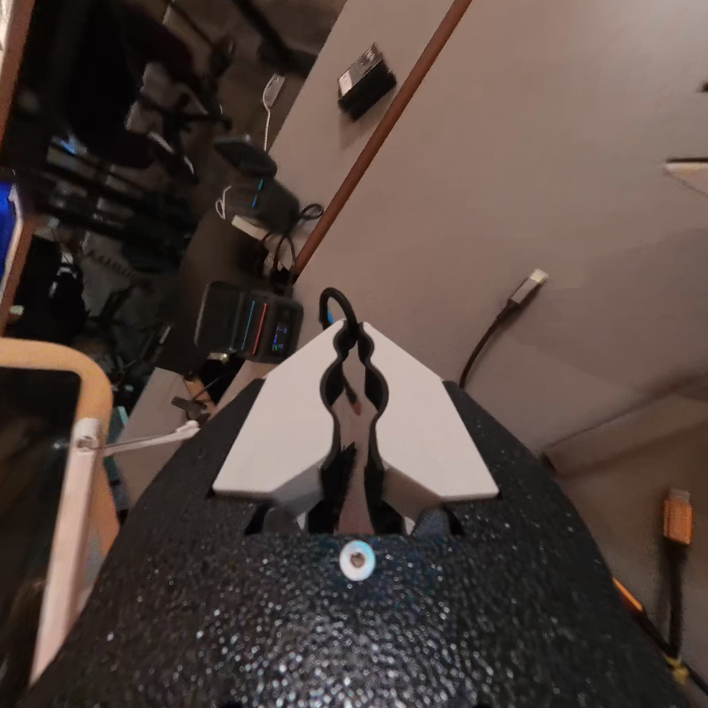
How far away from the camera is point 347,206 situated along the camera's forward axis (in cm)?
33.0

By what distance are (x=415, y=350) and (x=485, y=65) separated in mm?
257

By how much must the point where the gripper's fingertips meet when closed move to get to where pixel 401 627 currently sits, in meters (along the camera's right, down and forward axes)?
(0.007, 0.055, -0.109)

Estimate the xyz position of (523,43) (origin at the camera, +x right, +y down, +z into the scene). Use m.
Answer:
(0.140, -0.256, 0.245)

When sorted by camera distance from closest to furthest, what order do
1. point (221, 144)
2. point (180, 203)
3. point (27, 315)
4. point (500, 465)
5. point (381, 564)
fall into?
point (381, 564) < point (500, 465) < point (221, 144) < point (27, 315) < point (180, 203)

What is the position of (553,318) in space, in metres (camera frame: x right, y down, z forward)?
(0.146, -0.026, 0.217)

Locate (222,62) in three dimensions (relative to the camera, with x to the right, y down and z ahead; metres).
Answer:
(-0.811, -1.801, 1.838)

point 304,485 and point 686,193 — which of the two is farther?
point 686,193

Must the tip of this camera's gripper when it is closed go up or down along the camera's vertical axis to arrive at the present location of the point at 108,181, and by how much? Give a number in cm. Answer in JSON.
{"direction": "up", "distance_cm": 148.8}

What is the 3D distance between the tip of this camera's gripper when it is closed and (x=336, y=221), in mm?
229

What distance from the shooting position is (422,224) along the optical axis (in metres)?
0.28

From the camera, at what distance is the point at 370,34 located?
1.096ft

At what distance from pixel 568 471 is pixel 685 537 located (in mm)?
58

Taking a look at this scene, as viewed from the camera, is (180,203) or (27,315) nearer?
(27,315)

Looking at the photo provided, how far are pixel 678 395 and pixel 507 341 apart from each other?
99 millimetres

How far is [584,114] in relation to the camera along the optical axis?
218 mm

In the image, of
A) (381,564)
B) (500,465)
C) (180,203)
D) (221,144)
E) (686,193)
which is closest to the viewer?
(381,564)

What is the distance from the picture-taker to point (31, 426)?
23.1 centimetres

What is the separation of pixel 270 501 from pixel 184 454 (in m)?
0.03

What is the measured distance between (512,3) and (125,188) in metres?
3.14

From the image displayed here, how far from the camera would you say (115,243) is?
241.5cm

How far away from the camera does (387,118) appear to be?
1.022ft

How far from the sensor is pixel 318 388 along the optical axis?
0.09 m

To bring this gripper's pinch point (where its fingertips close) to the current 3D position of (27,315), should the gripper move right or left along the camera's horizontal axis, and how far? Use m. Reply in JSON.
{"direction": "left", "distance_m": 1.497}

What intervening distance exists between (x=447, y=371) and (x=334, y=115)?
0.33 meters

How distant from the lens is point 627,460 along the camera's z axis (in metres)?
0.19

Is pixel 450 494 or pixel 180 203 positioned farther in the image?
pixel 180 203
